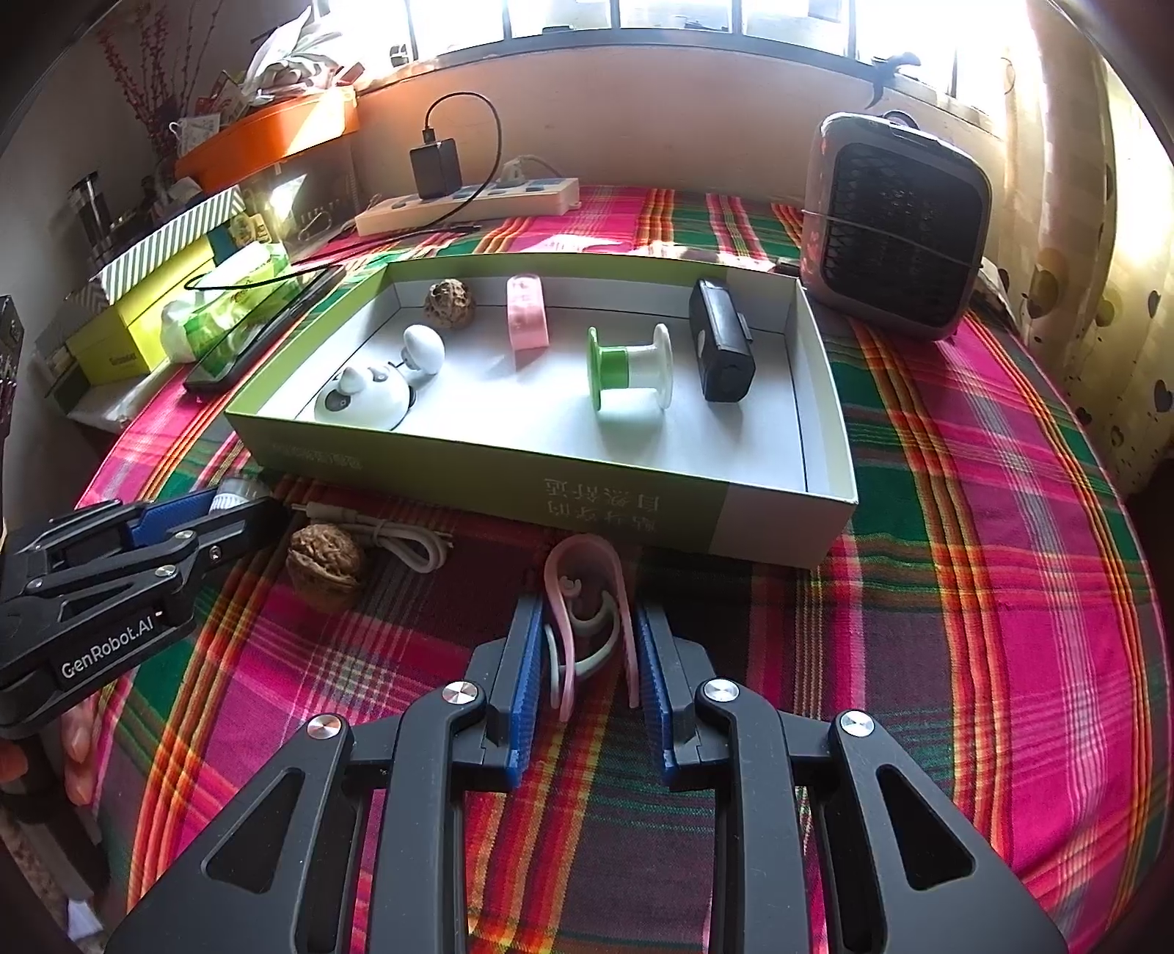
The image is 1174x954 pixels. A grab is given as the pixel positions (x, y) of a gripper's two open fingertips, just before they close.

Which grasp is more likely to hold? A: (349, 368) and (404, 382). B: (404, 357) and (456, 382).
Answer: B

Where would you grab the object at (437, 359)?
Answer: [[398, 360], [464, 376]]

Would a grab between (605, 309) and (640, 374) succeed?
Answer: No

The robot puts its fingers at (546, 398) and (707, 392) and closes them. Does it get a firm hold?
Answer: Yes

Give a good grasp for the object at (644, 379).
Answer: [[560, 398], [693, 389]]

